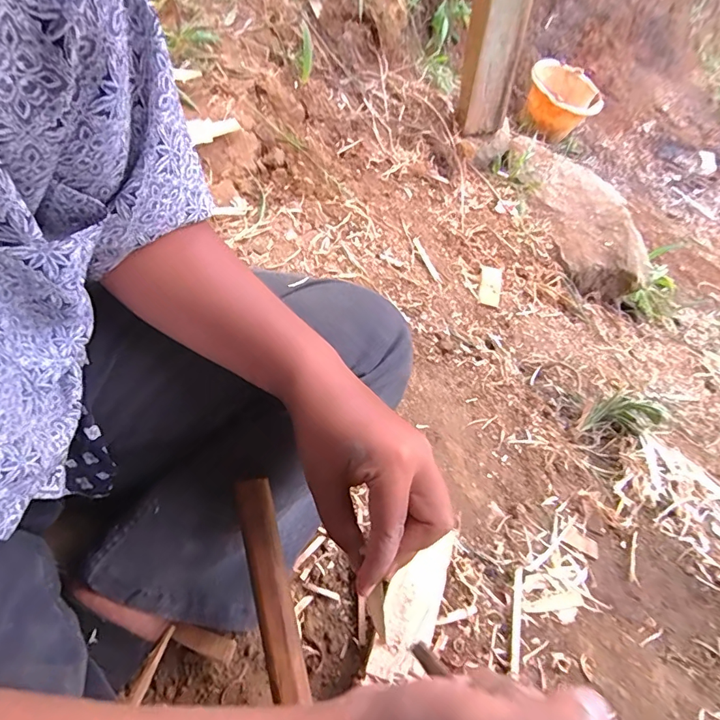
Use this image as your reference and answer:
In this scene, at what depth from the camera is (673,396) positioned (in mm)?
809

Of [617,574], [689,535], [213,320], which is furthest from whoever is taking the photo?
[689,535]

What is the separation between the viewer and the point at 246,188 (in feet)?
2.297

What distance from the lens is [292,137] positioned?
797 mm

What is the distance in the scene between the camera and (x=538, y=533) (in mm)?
534

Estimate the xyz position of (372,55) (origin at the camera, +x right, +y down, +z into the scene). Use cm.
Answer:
(2.9, -68.8, 100.7)

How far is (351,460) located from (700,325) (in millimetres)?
1254

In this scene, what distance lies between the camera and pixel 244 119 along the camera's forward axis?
0.761 metres

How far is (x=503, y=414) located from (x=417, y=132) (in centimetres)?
64.4

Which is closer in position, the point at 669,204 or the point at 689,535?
the point at 689,535

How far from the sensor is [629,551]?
562 mm

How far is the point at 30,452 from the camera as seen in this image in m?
0.265

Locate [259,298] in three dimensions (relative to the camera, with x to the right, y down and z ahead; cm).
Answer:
(-7.6, -4.7, 33.9)

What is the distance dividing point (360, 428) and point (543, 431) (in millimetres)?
433

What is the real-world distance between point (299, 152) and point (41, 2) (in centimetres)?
64.1

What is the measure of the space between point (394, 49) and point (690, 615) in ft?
4.224

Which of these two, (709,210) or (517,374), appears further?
(709,210)

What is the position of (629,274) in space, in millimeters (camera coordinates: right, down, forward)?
(515, -164, 853)

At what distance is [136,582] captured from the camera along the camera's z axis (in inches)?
13.56

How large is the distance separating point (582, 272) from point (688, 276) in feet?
2.724

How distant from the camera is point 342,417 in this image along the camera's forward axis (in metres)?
0.285

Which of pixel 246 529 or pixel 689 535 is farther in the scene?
pixel 689 535

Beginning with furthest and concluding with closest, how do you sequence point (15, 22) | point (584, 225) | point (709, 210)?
point (709, 210)
point (584, 225)
point (15, 22)
